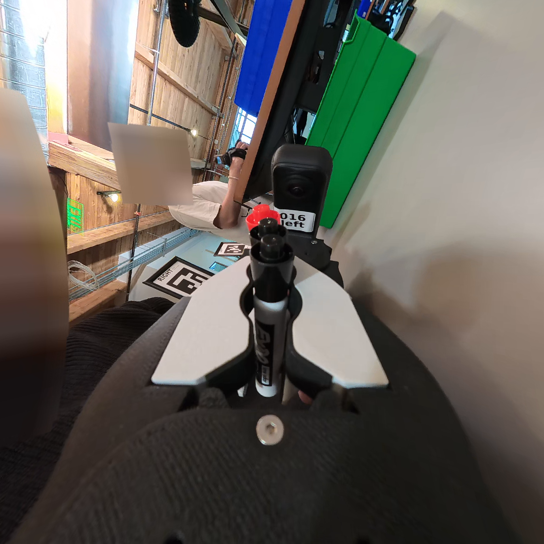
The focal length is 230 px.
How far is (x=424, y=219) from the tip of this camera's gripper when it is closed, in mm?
113

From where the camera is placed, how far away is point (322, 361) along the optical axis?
0.070 m

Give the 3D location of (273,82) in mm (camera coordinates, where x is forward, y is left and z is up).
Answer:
(648, -4, 538)

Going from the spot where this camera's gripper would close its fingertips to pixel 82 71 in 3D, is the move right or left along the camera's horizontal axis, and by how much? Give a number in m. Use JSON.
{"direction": "left", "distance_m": 1.609}

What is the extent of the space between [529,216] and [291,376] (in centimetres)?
11.6

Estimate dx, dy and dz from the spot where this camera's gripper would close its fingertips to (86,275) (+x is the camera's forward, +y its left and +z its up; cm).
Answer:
(320.3, 271.7, -5.5)

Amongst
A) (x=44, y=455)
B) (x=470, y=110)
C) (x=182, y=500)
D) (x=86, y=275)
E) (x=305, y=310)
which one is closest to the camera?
(x=182, y=500)

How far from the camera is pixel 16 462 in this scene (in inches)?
7.26

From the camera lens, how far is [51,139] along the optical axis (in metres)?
1.966

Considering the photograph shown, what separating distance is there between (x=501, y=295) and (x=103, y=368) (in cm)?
36.0

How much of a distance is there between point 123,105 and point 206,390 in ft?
9.296

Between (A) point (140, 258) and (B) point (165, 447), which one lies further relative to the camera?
(A) point (140, 258)

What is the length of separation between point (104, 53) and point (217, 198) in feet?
6.507

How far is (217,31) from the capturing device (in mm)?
4532

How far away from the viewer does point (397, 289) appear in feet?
0.527

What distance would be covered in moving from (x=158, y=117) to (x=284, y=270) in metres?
5.024

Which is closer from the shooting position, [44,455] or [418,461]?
[418,461]

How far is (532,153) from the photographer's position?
102 millimetres

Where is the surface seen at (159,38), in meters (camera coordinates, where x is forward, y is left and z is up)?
(2.792, 1.381, 2.854)

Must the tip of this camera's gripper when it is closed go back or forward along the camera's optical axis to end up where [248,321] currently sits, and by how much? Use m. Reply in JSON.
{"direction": "back", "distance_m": 0.062}

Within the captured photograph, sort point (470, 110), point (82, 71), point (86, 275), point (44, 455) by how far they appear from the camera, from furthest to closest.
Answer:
1. point (86, 275)
2. point (82, 71)
3. point (44, 455)
4. point (470, 110)

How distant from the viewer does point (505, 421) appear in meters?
0.076

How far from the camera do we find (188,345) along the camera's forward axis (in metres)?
0.074

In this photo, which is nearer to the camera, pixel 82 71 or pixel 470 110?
pixel 470 110

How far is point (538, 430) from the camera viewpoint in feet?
0.221

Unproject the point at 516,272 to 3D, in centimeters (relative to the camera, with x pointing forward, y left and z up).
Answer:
(9.0, -9.6, 0.0)

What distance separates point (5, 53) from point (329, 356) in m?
2.500
